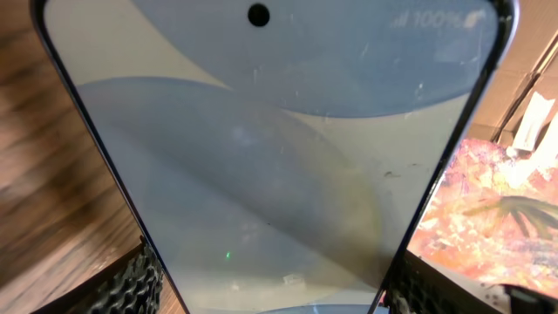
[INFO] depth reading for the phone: 5.6 cm.
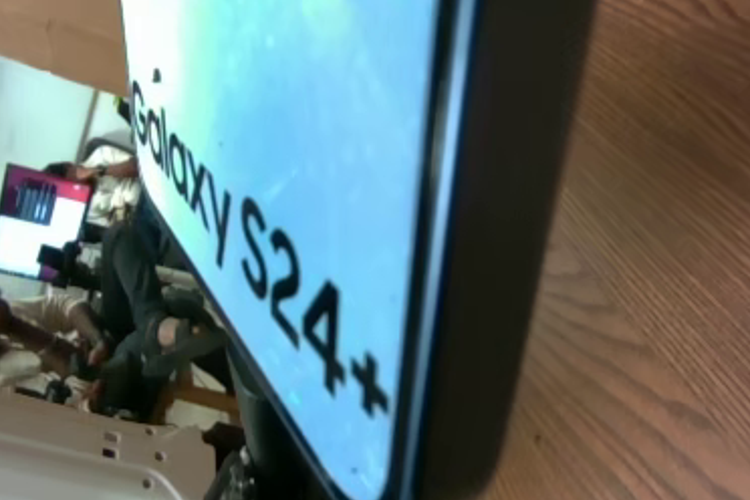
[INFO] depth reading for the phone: 3.5 cm.
